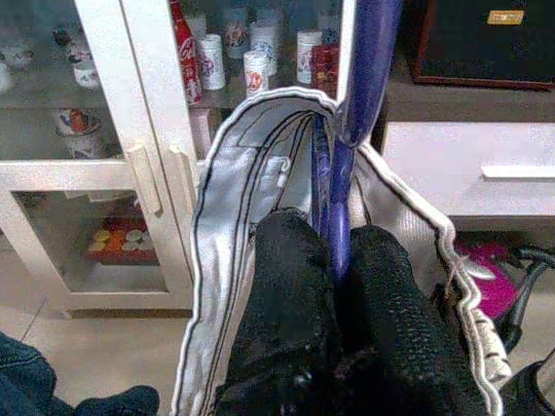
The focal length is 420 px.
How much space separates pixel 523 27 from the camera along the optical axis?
0.613 meters

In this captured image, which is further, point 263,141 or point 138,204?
point 138,204

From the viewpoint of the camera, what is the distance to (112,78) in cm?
64.1

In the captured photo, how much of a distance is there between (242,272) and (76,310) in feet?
3.377

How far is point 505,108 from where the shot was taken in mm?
680

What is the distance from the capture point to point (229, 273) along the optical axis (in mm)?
161

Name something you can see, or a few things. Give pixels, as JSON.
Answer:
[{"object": "purple hanger", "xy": [364, 75]}]

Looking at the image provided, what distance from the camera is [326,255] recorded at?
0.074m

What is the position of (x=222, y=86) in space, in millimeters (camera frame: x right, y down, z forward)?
(-94, -209, 717)

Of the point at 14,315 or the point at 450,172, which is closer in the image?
the point at 450,172

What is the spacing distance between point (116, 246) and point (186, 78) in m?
0.509

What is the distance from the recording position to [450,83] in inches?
27.35

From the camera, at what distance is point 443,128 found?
0.701 meters

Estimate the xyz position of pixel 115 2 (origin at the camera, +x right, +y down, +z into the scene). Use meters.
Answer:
(-0.218, -0.278, 0.566)

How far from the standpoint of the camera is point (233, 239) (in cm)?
16.0

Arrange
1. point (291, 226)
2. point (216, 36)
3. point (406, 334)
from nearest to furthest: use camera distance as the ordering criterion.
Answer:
point (406, 334) → point (291, 226) → point (216, 36)

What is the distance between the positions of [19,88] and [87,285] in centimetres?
45.5

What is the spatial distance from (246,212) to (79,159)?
71.5 cm
